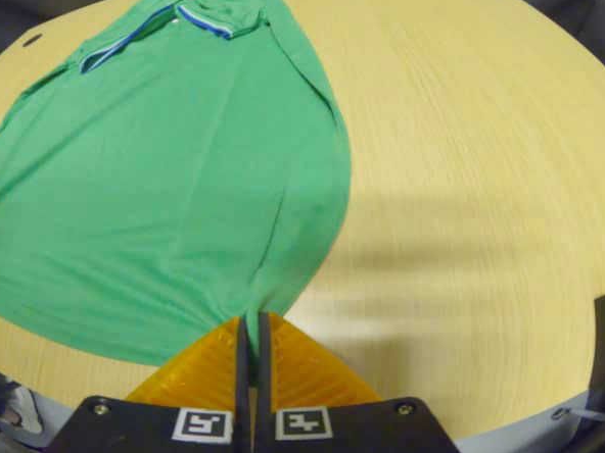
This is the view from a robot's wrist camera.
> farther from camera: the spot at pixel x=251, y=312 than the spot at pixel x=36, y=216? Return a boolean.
False
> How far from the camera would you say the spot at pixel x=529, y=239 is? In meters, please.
0.161
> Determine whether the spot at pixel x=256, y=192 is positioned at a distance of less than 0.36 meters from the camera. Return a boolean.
True
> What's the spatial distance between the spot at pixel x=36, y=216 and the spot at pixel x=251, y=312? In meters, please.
0.185
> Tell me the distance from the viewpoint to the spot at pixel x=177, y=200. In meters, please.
0.188
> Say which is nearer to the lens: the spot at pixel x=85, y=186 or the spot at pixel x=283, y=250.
spot at pixel x=283, y=250
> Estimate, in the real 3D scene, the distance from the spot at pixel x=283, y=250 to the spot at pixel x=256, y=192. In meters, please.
0.044
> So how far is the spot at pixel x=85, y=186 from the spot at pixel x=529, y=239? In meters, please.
0.298
